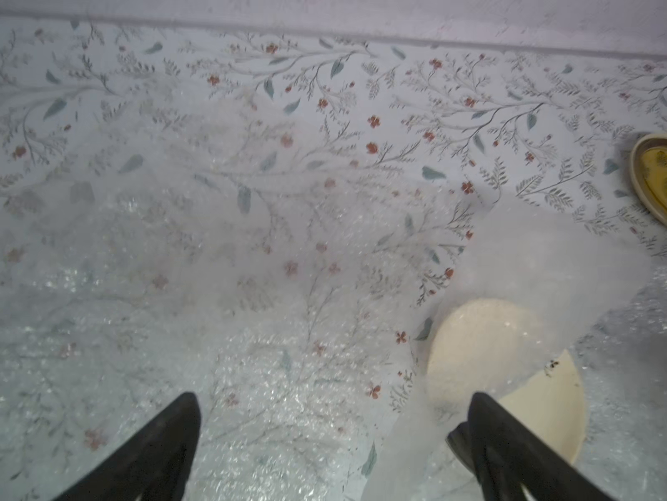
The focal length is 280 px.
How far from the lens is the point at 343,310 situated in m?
0.27

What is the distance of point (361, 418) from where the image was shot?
24.6 cm

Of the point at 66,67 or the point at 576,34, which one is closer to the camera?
the point at 66,67

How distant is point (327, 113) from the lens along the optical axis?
345mm

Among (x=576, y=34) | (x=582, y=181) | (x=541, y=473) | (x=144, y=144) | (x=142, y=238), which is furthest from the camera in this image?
(x=576, y=34)

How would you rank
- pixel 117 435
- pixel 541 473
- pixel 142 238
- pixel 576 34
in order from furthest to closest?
pixel 576 34 > pixel 142 238 > pixel 117 435 > pixel 541 473

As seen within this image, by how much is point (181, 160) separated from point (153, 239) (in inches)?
3.45

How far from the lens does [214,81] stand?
13.64 inches

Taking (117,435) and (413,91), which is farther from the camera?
(413,91)

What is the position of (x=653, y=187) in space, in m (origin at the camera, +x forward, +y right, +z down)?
(0.342, 0.400, -0.073)

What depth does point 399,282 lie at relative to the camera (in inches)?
11.28

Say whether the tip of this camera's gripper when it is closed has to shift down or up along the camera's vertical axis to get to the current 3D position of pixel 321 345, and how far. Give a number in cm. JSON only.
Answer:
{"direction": "down", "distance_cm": 3.2}

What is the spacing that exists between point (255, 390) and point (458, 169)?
313 millimetres

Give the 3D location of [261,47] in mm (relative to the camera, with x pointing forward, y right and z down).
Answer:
(370, -95, -251)

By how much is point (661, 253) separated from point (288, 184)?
44.1 cm

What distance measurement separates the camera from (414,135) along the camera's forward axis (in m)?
0.35

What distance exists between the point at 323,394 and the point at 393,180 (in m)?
0.22

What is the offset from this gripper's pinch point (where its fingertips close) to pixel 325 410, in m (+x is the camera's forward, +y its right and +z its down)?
(0.150, -0.008, 0.081)

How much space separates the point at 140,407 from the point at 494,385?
0.31 m

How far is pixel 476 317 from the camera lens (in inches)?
11.11

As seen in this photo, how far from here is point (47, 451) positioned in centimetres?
22.1

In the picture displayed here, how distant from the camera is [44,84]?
1.072 feet

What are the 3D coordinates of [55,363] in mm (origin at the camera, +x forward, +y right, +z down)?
(239, -234, 89)

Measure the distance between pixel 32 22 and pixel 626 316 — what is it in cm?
77.3

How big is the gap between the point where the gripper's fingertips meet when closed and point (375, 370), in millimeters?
176

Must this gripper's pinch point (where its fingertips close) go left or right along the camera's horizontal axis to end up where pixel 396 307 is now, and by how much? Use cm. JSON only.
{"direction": "right", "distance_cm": 6.1}
